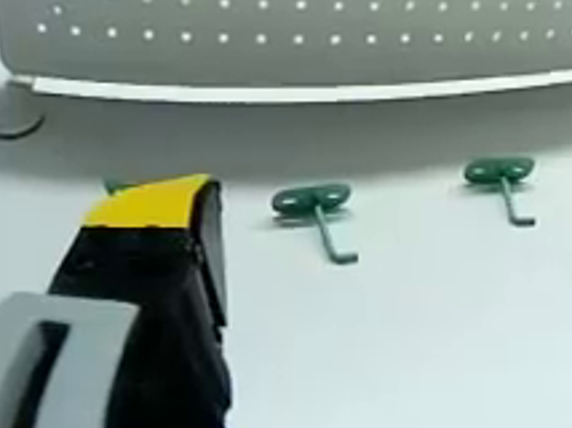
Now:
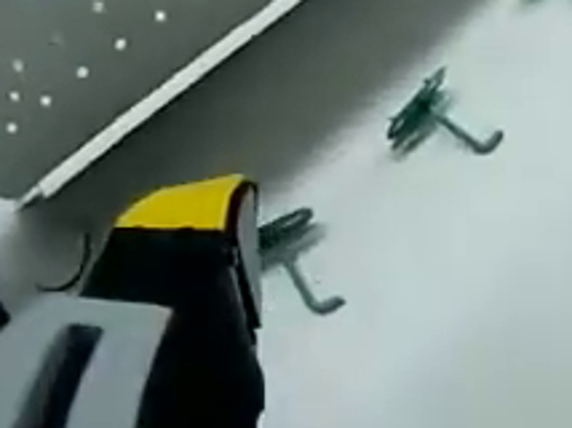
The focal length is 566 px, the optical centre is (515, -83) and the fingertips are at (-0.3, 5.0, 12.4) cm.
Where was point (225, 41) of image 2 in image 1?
[220, 91]
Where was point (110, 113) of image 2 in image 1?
[114, 76]
